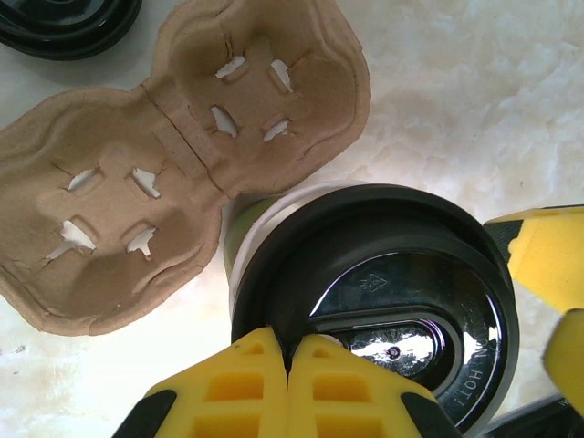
For this image, determine the depth of the surface at (98, 380).
=> approx. 217 mm
Depth of the pulp carrier at pixel (137, 182) from the viewer?
=> approx. 211 mm
Estimate the real-world distance between the pulp carrier at pixel (137, 182) and the black lid at pixel (401, 301).
=> approx. 171 mm
